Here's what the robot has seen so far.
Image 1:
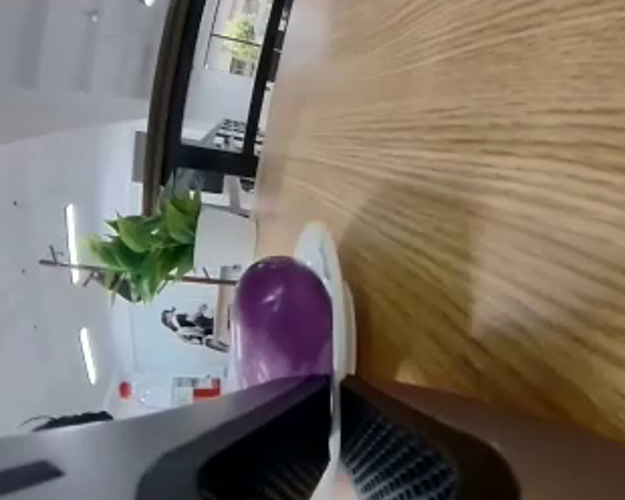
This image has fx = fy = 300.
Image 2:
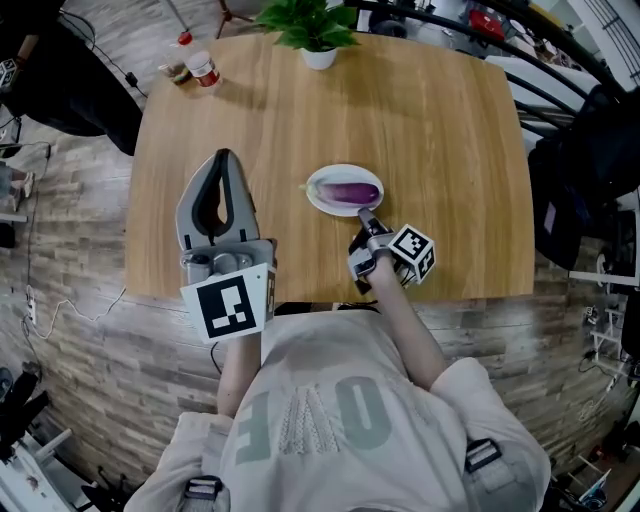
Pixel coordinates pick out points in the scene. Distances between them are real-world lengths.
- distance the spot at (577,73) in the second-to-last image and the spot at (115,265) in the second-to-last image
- 51.6 centimeters
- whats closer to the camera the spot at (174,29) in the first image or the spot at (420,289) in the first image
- the spot at (420,289) in the first image
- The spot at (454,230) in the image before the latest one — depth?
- 8.8 centimeters
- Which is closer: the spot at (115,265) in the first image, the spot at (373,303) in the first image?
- the spot at (373,303) in the first image
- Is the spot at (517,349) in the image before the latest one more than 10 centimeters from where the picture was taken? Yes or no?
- no
